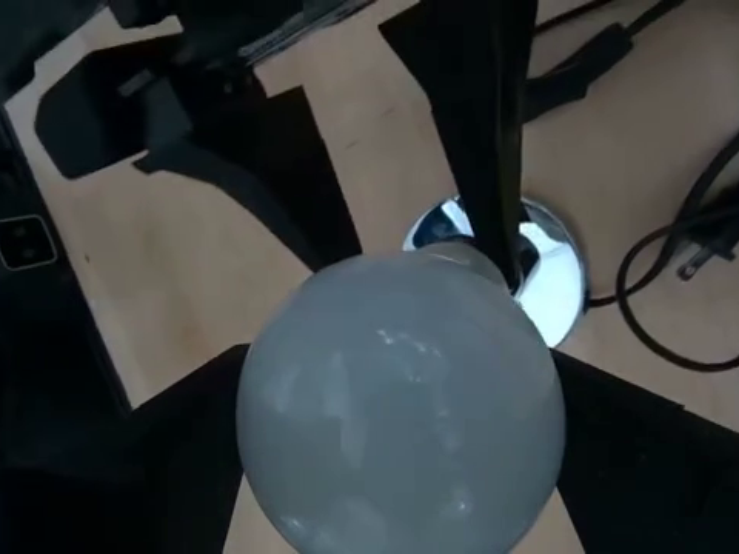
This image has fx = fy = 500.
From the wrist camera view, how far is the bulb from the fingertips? 1.3 inches
